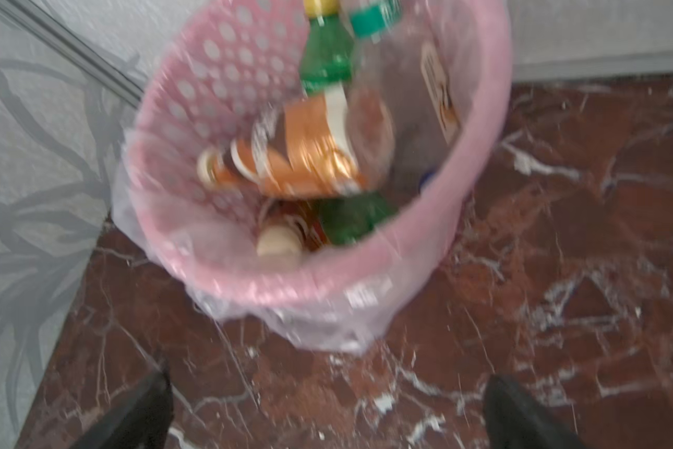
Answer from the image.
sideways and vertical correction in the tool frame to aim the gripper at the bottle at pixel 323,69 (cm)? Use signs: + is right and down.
[0.3, -4.3]
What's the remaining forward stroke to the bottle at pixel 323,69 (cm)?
21.4
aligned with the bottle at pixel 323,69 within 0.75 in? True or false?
false
